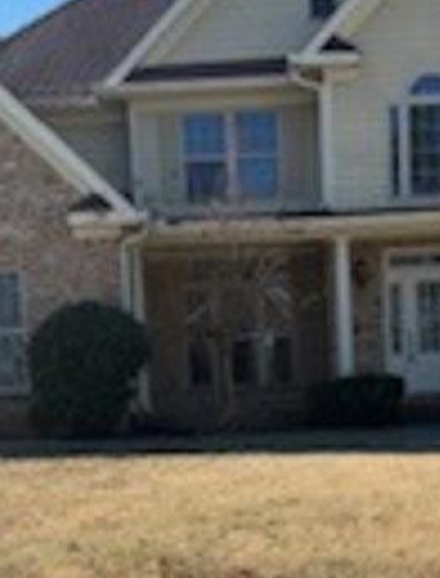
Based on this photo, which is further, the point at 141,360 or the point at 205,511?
the point at 141,360

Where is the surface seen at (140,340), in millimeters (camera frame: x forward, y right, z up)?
(18844, -1146, -740)

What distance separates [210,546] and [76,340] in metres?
10.5

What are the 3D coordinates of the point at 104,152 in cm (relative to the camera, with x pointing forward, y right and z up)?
(2374, -204, 240)

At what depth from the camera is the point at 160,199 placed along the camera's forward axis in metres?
22.9

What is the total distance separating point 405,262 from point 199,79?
4.70 m

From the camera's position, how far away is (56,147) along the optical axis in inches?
792

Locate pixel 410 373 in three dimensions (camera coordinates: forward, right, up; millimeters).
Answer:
(22446, 3292, -1457)

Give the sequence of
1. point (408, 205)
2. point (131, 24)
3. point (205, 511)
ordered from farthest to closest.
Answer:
point (131, 24) → point (408, 205) → point (205, 511)

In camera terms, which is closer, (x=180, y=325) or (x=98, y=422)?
(x=98, y=422)

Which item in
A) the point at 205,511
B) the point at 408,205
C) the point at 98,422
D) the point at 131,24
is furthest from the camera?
the point at 131,24

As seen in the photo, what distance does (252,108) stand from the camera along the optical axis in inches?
911

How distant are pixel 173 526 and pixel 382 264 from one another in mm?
13984

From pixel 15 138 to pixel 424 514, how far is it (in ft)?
41.2

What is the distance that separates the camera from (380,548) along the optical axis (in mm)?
8108

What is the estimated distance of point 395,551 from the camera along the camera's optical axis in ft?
26.2

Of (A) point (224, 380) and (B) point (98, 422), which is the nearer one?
(B) point (98, 422)

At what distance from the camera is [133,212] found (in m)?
19.7

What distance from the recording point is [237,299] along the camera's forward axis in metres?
22.0

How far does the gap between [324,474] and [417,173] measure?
1105 centimetres

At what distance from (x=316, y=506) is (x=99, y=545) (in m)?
2.02

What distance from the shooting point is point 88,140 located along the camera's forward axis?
23.9 m

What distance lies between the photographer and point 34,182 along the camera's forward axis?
2032cm
